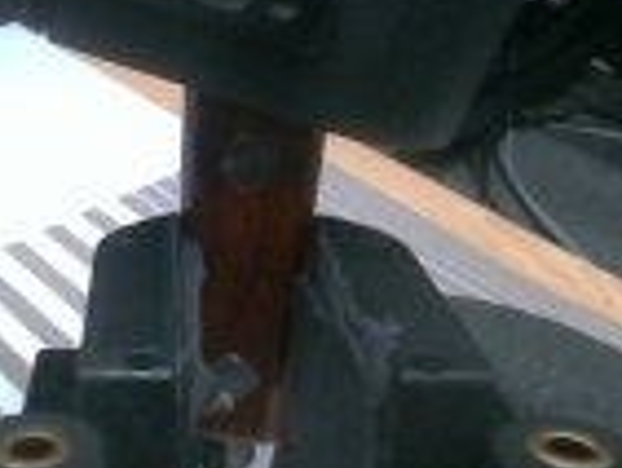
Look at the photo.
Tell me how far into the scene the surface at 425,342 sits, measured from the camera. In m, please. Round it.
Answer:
0.08 m
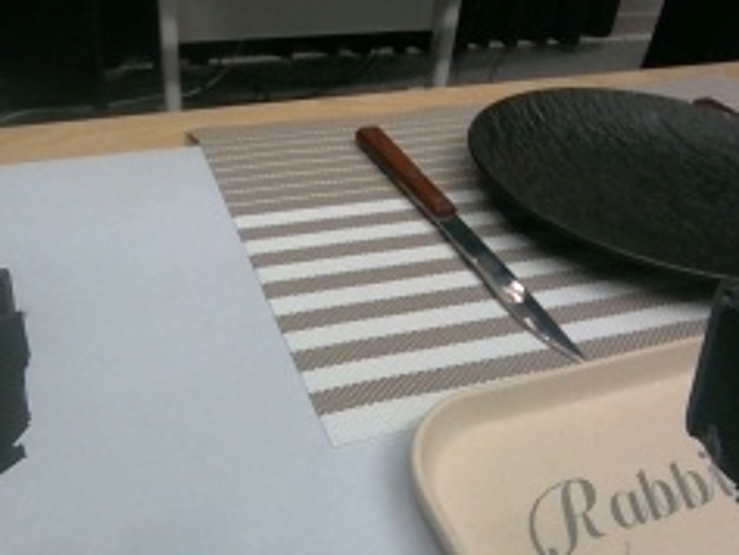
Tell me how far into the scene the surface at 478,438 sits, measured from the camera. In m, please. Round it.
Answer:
0.24 m
